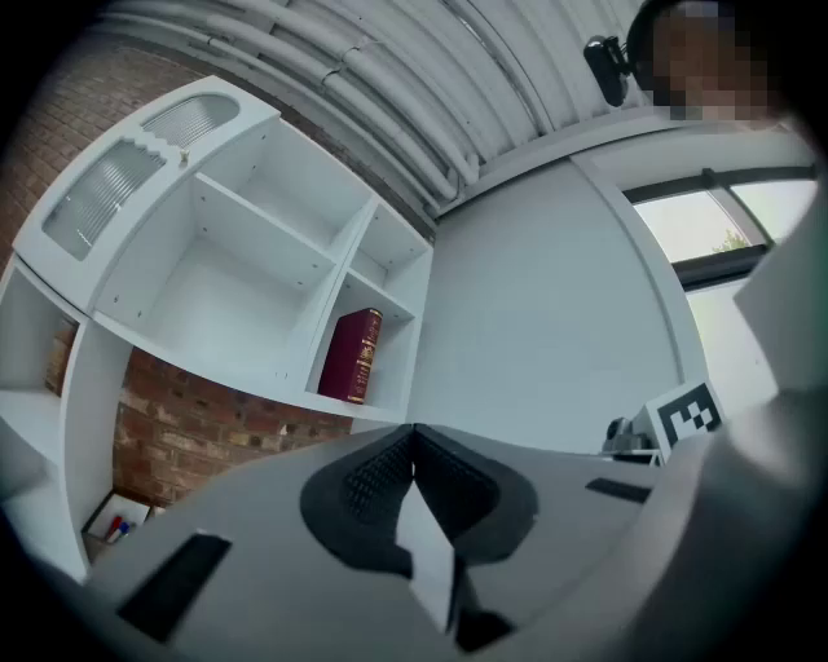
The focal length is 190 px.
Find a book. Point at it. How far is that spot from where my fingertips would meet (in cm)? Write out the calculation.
Where the fingertips would meet: at (427, 419), depth ≈ 11.0 cm
Book: at (352, 357), depth ≈ 42.5 cm
Forward = object depth − fingertip depth = 42.5 − 11.0 = 31.5 cm
Right of the fingertips ≈ -14.5 cm
Down from the fingertips ≈ 0.8 cm
Total distance = √(forward² + right² + down²) = √(31.5² + (-14.5)² + 0.8²) = 34.7 cm
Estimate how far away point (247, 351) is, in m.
0.446
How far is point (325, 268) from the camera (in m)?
0.451
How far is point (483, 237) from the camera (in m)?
1.081
